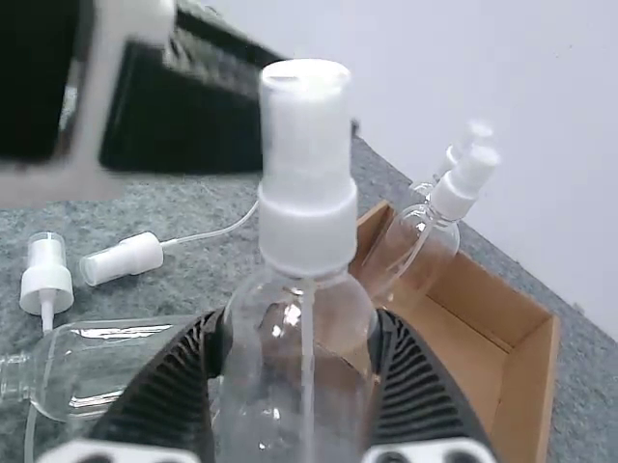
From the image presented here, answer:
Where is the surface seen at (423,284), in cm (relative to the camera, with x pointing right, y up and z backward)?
(7.0, -3.4, -28.9)

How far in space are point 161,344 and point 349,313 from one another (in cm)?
15.7

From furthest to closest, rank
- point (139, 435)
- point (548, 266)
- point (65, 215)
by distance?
point (548, 266)
point (65, 215)
point (139, 435)

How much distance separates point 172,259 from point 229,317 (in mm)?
183

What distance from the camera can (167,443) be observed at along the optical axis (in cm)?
8.2

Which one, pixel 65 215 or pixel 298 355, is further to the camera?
pixel 65 215

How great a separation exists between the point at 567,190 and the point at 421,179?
0.496 feet

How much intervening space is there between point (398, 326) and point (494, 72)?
38.9 centimetres

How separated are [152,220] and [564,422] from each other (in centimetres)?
32.4

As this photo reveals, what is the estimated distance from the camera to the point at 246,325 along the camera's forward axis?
0.364 feet

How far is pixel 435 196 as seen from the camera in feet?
0.792

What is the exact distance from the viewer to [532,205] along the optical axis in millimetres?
440

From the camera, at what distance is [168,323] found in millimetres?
246

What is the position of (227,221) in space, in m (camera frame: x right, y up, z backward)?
(-0.070, 0.009, -0.334)

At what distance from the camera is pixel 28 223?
10.38 inches

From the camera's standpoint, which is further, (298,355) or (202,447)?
(298,355)

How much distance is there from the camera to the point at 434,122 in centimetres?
48.1

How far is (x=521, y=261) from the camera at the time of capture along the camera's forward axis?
460mm

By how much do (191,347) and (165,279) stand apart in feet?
0.573

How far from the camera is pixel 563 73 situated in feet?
1.280

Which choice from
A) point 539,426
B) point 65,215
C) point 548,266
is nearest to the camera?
point 539,426

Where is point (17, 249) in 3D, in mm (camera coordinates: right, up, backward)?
(-171, -10, -248)

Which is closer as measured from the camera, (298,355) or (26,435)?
(298,355)
